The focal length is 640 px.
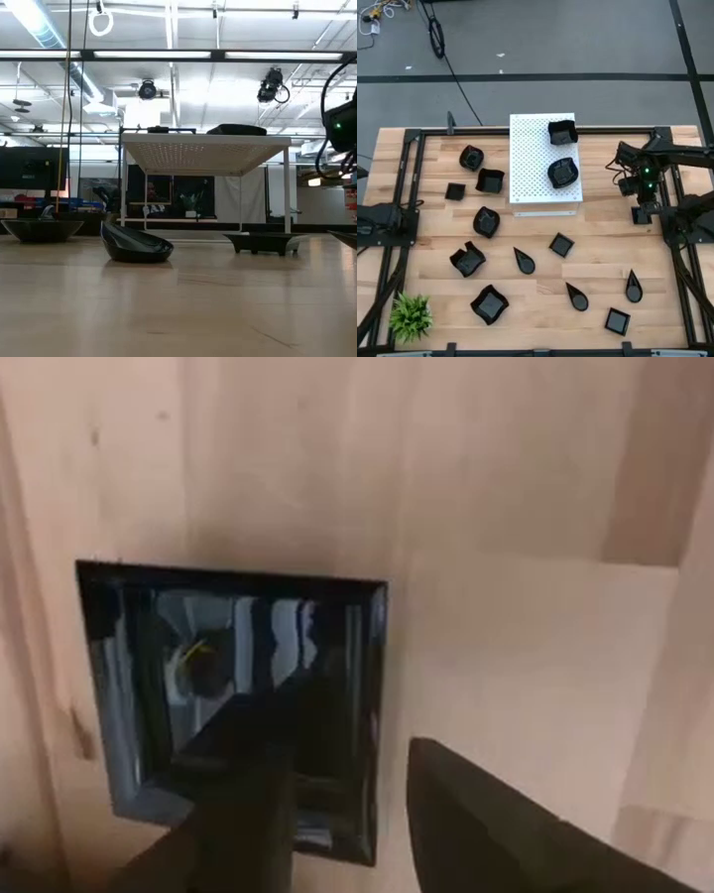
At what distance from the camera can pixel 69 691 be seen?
14.7 cm

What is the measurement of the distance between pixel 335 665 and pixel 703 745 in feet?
0.232

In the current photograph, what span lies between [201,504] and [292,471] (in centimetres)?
1.9

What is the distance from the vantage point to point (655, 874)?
2.60 inches

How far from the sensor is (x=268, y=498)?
4.91 inches

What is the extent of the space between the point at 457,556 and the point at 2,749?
126mm

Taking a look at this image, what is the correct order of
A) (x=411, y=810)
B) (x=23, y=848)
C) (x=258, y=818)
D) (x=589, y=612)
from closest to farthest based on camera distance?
(x=258, y=818) → (x=411, y=810) → (x=589, y=612) → (x=23, y=848)

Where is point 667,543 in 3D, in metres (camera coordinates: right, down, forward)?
(0.052, -0.014, 0.115)

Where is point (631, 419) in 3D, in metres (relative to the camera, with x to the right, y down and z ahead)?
(0.044, -0.033, 0.110)

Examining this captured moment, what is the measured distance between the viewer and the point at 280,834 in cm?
7.8

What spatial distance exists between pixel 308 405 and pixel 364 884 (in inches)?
4.27

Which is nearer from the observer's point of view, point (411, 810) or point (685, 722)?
point (411, 810)

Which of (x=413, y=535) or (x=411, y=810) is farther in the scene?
(x=413, y=535)

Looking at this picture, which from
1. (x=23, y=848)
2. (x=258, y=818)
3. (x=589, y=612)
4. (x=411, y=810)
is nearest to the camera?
(x=258, y=818)

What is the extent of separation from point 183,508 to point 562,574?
0.073m

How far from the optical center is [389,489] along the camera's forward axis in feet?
0.397

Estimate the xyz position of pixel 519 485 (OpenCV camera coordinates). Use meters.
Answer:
(0.028, -0.024, 0.116)

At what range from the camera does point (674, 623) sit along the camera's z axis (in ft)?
0.392

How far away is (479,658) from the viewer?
0.422ft

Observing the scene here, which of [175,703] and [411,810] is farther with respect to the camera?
[175,703]

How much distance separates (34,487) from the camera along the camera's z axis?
13.1 cm

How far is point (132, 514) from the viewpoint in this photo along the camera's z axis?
0.129 metres

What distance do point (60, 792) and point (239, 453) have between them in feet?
0.338
